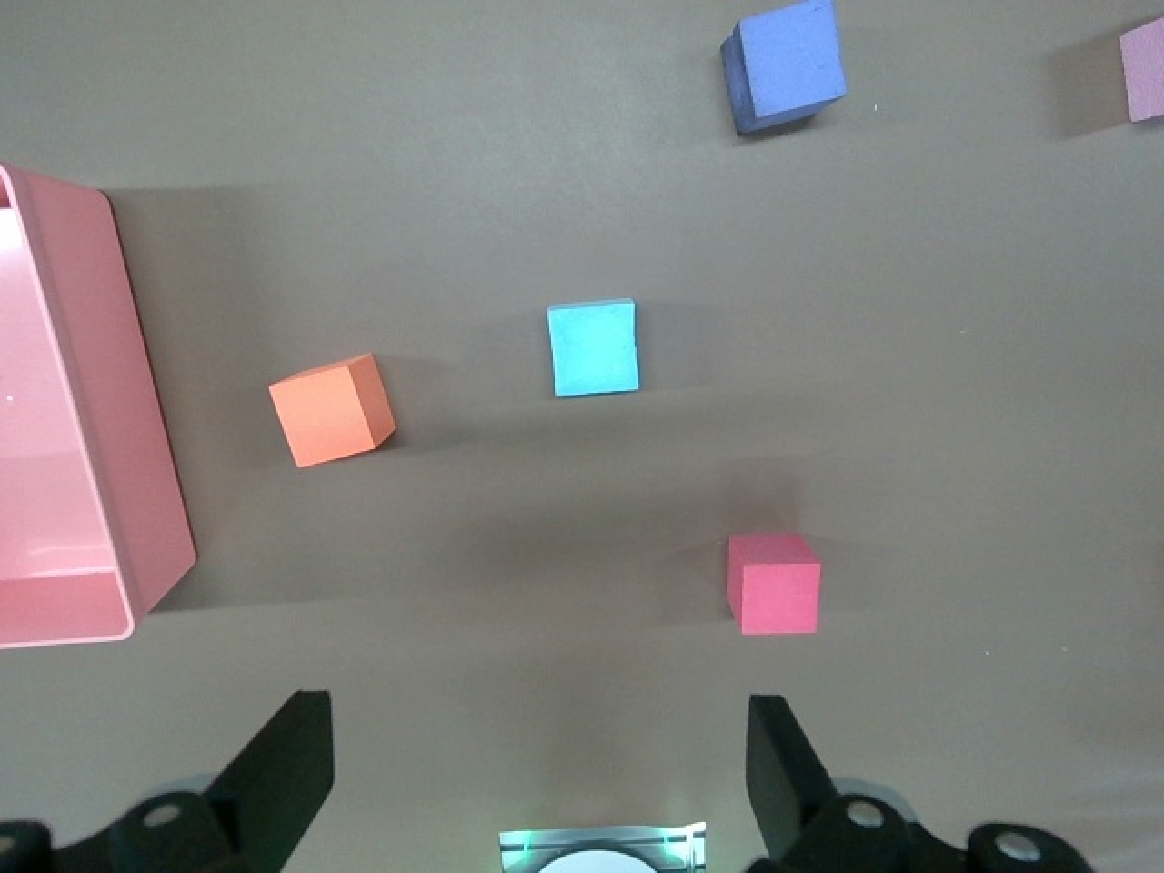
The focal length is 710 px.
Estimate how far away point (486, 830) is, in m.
0.660
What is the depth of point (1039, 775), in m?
0.648
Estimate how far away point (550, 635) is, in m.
0.607
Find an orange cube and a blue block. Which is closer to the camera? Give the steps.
Orange cube: pixel (333, 408), depth: about 49.3 cm
Blue block: pixel (782, 53), depth: about 43.6 cm
Compare the depths: 43.6 < 49.3
Closer: blue block
